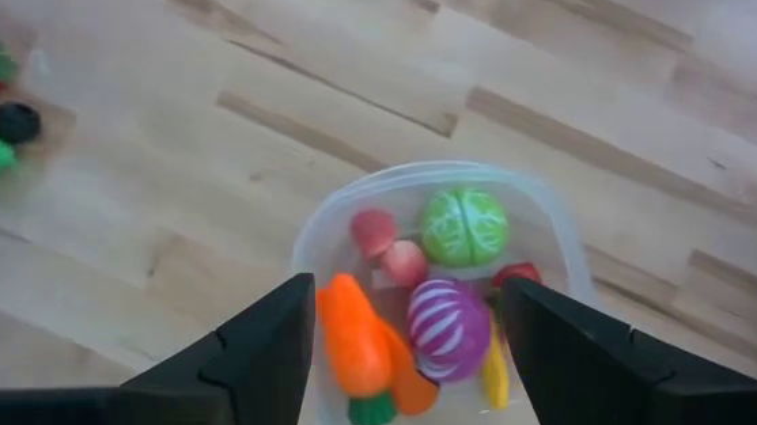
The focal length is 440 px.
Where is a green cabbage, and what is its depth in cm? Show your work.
Location: (464, 228)
Edge pixels: (420, 226), (508, 226)
Apparent size = 508 - 420 = 88 px
Physical size ~ 5.1 cm
Distance from the camera = focal length * physical size / apparent size = 440 * 5.1 / 88 = 25.5 cm
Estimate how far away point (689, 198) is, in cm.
30.3
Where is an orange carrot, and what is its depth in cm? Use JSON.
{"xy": [351, 344], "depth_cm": 24.3}
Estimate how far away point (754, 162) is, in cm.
30.7
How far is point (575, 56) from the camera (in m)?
0.308
